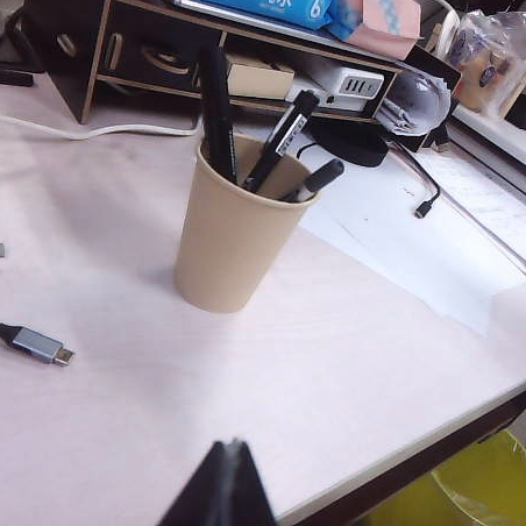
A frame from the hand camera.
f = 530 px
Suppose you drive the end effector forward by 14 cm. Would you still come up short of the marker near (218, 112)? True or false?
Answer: true
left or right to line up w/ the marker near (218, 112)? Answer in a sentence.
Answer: From the hand's current position, the marker near (218, 112) is to the left.
